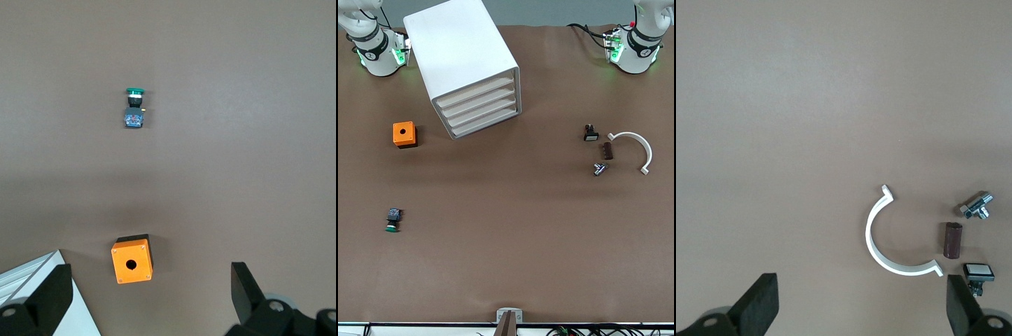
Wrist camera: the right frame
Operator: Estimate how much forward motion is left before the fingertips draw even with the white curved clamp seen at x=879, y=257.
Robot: 36.4 cm.
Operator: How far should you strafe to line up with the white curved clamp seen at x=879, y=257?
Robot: 0.9 cm to the right.
